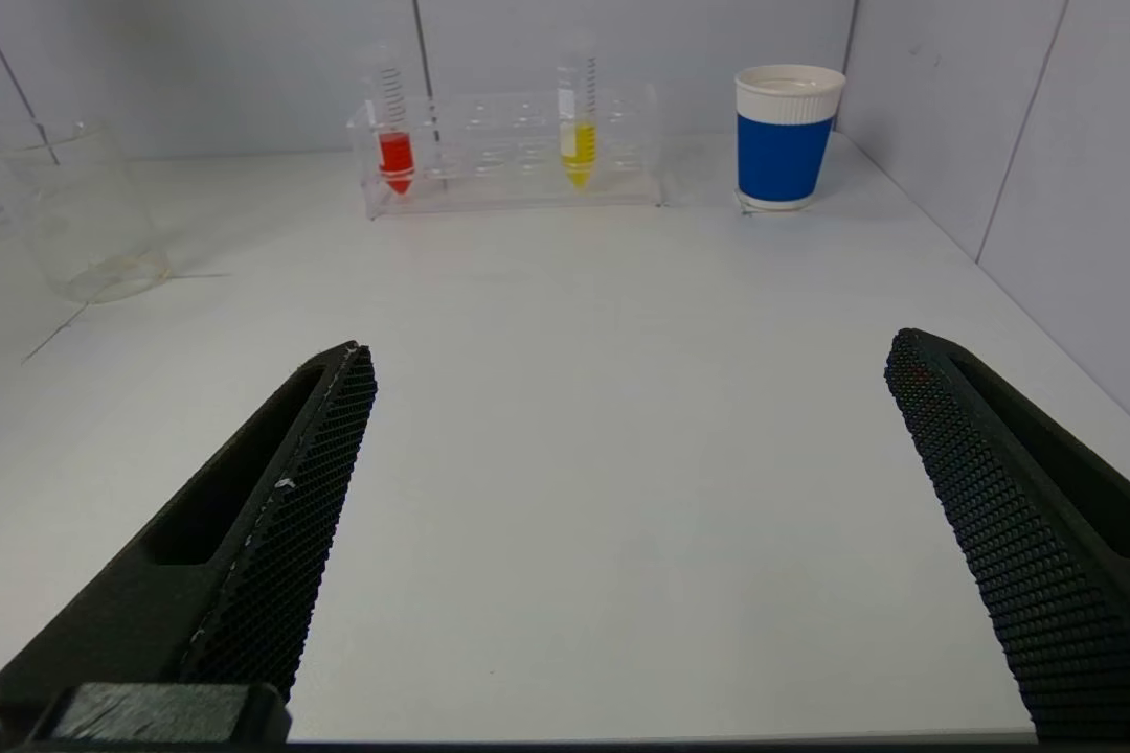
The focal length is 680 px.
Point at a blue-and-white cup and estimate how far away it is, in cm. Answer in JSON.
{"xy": [789, 95], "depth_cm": 46.3}
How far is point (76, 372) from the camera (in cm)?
39.0
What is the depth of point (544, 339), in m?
0.396
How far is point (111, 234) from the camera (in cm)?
44.4
